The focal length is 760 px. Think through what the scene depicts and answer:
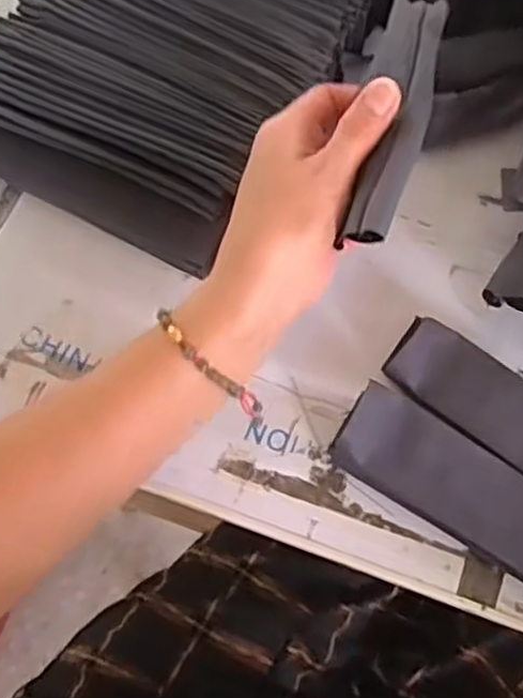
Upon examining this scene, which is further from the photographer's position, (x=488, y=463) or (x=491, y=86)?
(x=491, y=86)

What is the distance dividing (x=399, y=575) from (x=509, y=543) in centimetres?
6.2

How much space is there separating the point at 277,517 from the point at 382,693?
0.700 feet

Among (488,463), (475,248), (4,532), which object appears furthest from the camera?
(475,248)

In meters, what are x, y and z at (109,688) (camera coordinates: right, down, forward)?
(-0.095, 0.219, 0.517)

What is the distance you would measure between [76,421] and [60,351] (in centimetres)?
10.3

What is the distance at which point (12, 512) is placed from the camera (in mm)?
359

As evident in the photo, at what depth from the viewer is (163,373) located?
1.202ft

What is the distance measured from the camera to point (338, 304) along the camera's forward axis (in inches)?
17.85

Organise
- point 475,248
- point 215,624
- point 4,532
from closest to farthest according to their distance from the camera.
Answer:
point 4,532 → point 475,248 → point 215,624

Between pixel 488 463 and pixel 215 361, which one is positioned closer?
pixel 215 361

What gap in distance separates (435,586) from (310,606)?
0.435 feet

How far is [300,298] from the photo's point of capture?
37.3 centimetres

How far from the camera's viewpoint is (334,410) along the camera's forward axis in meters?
0.440

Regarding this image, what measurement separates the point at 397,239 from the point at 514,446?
0.488 ft

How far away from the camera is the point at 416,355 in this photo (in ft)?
1.407

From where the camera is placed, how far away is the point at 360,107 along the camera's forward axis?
368 mm

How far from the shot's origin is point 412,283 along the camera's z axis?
461mm

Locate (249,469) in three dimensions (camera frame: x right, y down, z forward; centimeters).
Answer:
(-0.5, 6.7, 43.2)

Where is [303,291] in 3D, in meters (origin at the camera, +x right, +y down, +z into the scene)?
(0.021, -0.028, 0.372)

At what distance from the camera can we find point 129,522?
1175 mm

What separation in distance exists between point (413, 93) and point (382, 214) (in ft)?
0.237

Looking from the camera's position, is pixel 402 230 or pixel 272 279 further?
pixel 402 230
